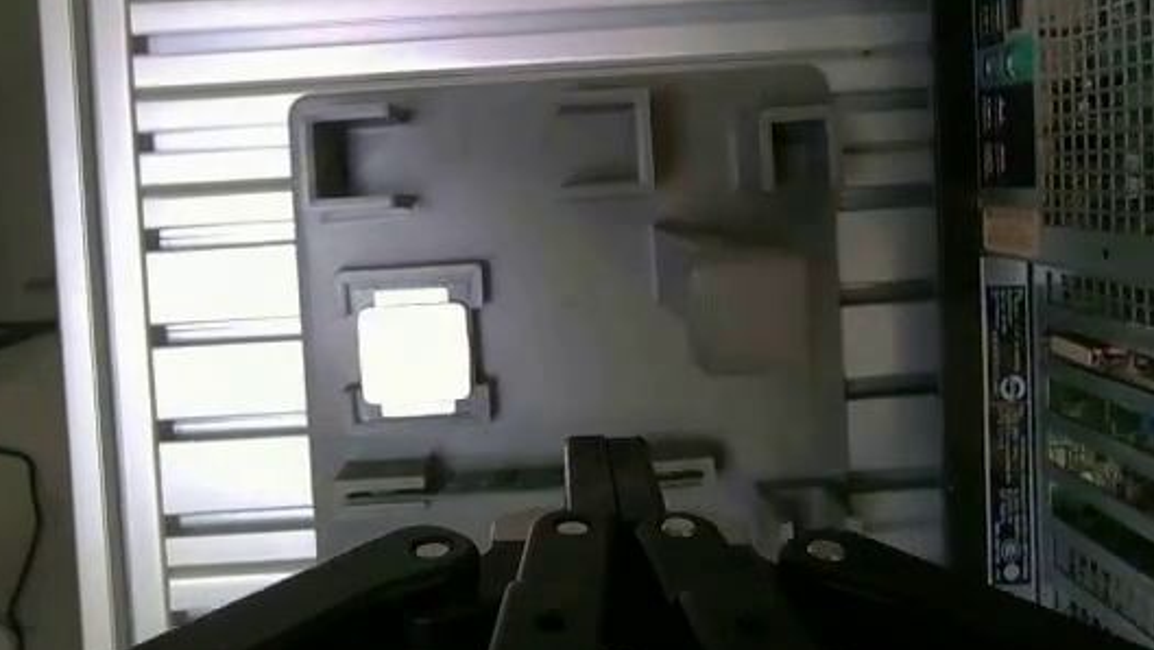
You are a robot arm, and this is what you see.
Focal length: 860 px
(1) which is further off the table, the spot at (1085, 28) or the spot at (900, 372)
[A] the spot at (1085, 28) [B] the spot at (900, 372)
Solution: A
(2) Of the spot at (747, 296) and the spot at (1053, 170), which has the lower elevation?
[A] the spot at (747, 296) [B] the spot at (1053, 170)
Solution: B
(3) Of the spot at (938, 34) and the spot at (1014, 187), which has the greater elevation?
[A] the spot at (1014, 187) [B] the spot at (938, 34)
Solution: A
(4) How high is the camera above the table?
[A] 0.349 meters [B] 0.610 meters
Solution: A
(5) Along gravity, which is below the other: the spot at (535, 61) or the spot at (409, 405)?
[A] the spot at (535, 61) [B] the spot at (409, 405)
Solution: A
